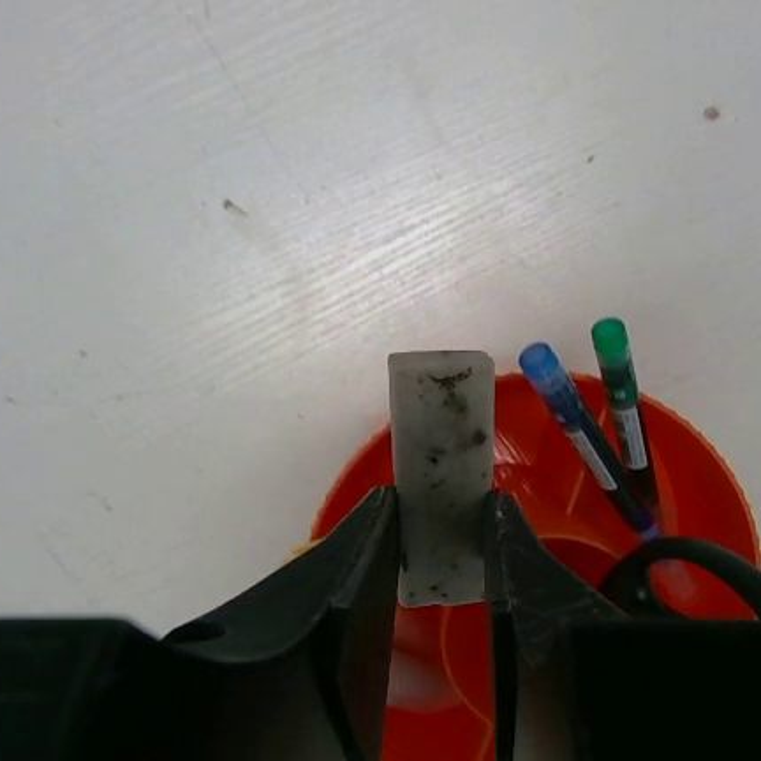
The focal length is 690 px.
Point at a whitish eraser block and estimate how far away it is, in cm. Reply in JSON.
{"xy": [443, 391], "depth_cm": 13.3}
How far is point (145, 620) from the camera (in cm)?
30.9
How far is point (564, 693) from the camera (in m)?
0.044
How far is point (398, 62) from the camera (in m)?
0.280
